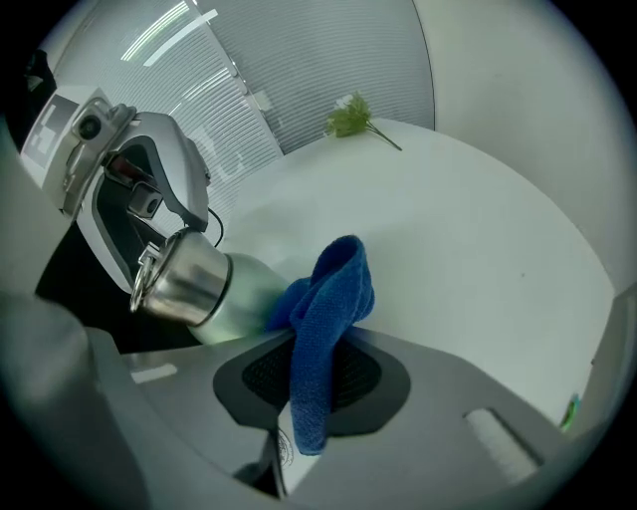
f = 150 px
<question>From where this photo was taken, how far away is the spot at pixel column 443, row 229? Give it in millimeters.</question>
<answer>146mm.</answer>
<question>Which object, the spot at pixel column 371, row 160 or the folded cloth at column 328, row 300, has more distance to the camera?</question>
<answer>The spot at pixel column 371, row 160.</answer>
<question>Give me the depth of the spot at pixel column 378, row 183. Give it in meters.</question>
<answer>0.229m.</answer>
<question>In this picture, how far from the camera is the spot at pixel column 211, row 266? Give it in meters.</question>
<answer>0.076m.</answer>
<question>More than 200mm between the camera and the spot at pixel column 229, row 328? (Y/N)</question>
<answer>N.</answer>
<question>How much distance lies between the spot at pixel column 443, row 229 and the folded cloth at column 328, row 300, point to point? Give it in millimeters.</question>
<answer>166mm.</answer>
